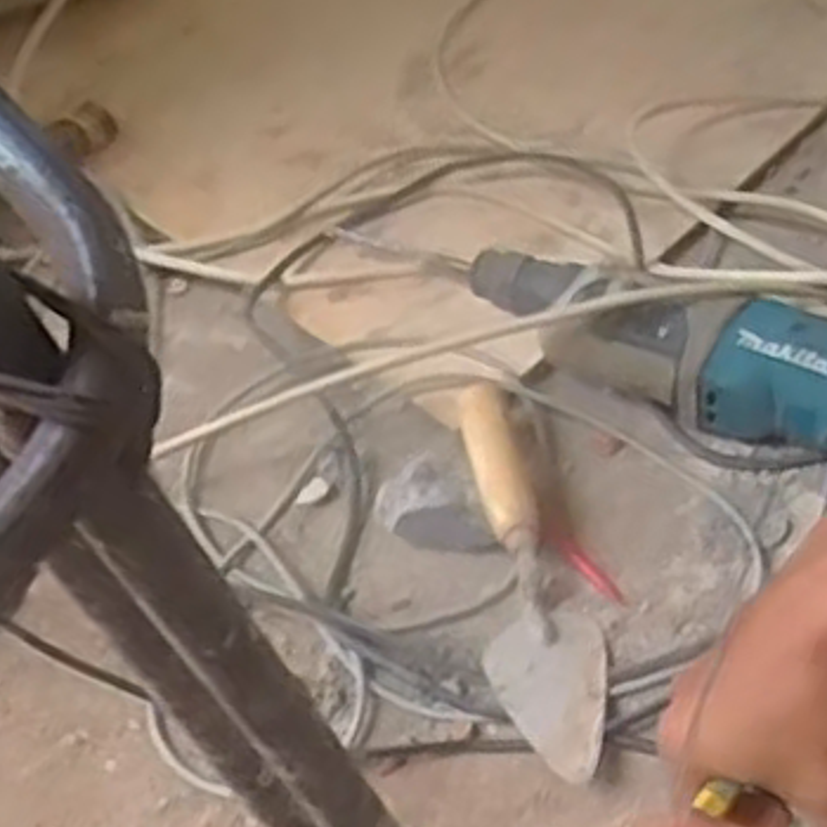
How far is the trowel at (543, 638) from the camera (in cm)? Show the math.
Edges: (511, 397), (551, 771)
Physical size ≈ 23.4 cm
Size in pixels = √((551 − 511)² + (771 − 397)²) = 376 px
Focal length ≈ 1340 px
Depth = focal length × physical size ÷ size in pixels = 1340 × 23.4 ÷ 376 = 83.4 cm
